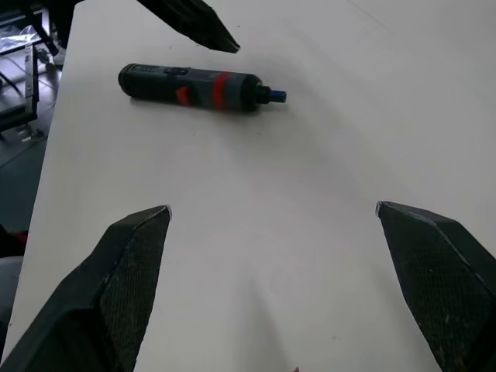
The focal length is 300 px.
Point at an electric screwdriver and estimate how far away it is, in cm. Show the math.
Location: (183, 85)
Edges: (200, 106), (204, 69)
Apparent size = sqrt((204 - 200)^2 + (106 - 69)^2) = 37 px
Actual size ≈ 3.3 cm
Distance = focal length * actual size / apparent size = 300 * 3.3 / 37 = 26.8 cm
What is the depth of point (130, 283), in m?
0.067
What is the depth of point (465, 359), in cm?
6.2
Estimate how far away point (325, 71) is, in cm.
29.1
